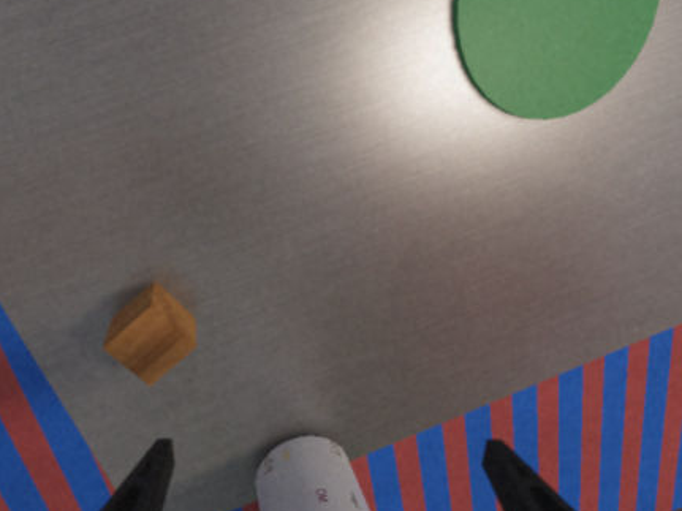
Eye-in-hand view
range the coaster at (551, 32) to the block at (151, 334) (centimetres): 22
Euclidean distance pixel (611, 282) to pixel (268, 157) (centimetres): 21
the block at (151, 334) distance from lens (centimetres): 19
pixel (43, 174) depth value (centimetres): 18
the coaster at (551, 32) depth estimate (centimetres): 23
